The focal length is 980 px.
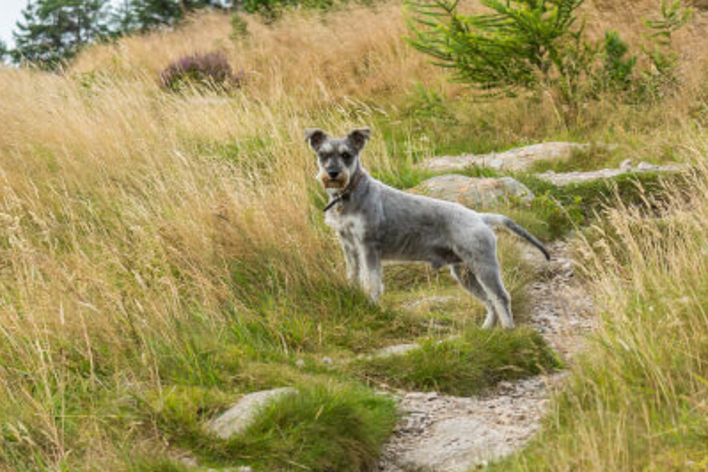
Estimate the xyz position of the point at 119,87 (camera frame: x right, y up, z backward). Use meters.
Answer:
(-3.75, 2.38, -15.95)

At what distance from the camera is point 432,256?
853 centimetres

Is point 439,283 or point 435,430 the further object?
point 439,283

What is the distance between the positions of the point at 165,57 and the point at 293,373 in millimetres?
13759

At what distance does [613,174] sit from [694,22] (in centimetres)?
574

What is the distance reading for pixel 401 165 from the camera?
39.9ft

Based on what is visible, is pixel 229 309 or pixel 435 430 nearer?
pixel 435 430

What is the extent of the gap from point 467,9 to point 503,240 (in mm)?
9570

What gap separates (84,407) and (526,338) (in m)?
3.46

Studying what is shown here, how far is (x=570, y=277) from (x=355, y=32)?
9585 mm

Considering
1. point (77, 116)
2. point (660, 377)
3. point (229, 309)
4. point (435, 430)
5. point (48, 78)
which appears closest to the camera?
point (660, 377)

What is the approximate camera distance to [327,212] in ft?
28.0

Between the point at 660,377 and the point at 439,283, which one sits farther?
the point at 439,283

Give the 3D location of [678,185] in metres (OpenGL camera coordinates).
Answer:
(3.54, 0.55, -10.52)

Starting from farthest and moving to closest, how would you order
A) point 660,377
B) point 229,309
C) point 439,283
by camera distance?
point 439,283 → point 229,309 → point 660,377

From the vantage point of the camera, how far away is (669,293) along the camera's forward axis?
5.98m

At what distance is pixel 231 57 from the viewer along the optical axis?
62.2ft

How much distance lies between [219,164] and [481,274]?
4.13m

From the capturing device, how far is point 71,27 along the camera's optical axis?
1127 inches

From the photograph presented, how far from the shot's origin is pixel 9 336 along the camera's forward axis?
22.0 ft

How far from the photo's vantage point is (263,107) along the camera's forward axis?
1300 cm

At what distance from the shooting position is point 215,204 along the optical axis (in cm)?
895

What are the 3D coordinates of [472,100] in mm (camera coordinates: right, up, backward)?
(1813, 2068, -14852)
